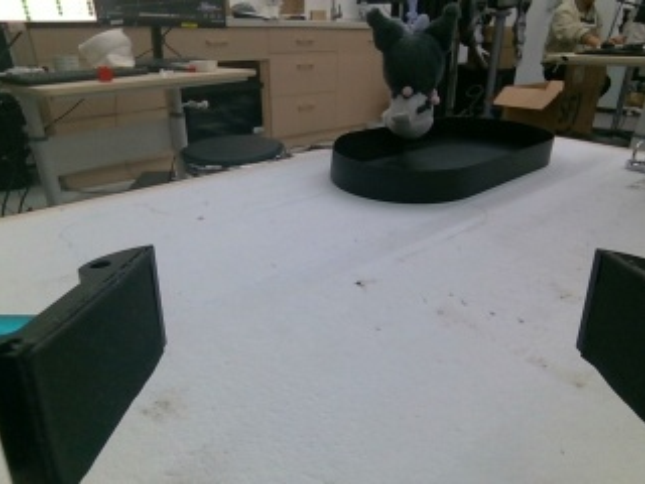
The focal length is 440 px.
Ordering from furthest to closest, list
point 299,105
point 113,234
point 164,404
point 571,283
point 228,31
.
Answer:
1. point 299,105
2. point 228,31
3. point 113,234
4. point 571,283
5. point 164,404

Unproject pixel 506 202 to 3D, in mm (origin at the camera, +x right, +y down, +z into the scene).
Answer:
(161, -34, 380)

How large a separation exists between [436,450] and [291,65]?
2.92 metres

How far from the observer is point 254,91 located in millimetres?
2836

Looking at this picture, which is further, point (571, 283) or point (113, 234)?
point (113, 234)

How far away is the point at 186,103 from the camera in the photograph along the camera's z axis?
220.0cm

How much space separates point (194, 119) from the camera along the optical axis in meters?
2.64

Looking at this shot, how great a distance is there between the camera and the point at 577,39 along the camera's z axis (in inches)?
94.10

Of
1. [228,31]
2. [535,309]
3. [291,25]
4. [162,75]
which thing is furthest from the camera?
[291,25]

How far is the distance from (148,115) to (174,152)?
30.7 cm

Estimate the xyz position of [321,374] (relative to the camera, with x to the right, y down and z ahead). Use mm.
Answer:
(0, 58, 191)

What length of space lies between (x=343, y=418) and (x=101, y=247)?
220mm

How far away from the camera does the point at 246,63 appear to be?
8.638 ft

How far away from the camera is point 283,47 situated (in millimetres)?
2728

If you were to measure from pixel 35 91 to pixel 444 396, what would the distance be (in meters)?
1.38

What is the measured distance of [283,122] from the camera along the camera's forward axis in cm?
293.5

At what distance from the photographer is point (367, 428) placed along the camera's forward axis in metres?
0.17

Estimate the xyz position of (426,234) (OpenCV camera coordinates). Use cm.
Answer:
(7.6, -0.5, 32.0)

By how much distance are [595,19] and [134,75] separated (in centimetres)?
246.0

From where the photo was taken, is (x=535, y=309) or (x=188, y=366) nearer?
(x=188, y=366)

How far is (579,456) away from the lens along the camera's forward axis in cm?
15.3

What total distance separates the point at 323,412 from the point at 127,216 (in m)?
0.26

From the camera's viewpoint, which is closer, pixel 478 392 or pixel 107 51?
pixel 478 392
